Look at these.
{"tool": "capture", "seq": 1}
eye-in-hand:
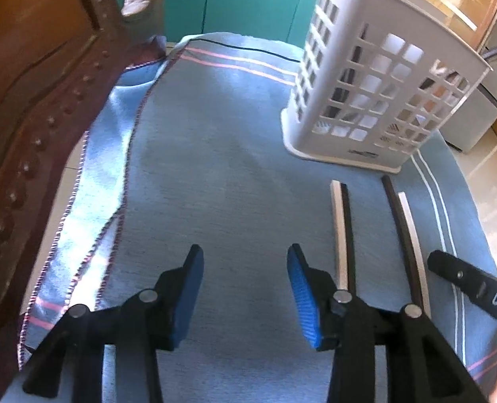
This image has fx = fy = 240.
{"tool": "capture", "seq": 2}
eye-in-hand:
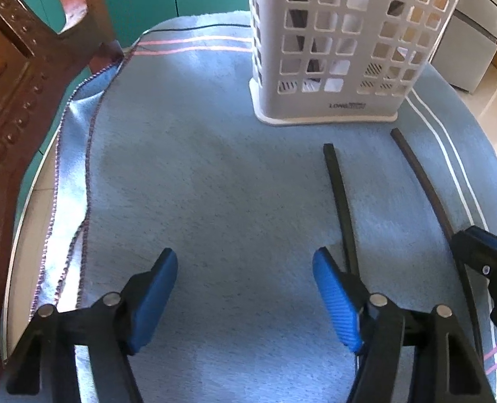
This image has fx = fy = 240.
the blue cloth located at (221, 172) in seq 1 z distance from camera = 176 mm
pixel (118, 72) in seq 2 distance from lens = 175 mm
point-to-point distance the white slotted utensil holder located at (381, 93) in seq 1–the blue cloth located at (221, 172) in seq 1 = 131 mm
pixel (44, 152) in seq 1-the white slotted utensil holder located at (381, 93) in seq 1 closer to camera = Pixel (44, 152) in seq 1
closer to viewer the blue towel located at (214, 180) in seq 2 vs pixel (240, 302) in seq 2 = Pixel (240, 302) in seq 2
